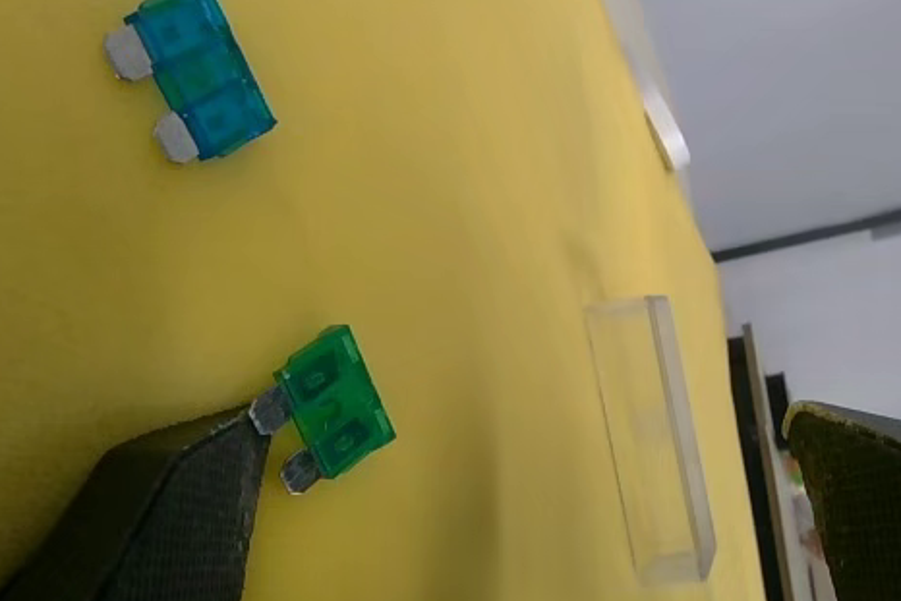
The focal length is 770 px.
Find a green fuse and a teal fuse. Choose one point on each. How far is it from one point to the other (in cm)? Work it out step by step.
Green fuse: at (335, 406), depth ≈ 10.2 cm
Teal fuse: at (196, 72), depth ≈ 9.0 cm
Gap in the image plane ≈ 4.3 cm
Depth gap = 10.2 - 9.0 = 1.2 cm
Straight-line distance = sqrt(gap in the image plane^2 + depth gap^2) = sqrt(4.3^2 + 1.2^2) = 4.5 cm
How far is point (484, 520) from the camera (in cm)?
14.3
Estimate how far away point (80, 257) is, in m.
0.074
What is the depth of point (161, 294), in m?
0.083
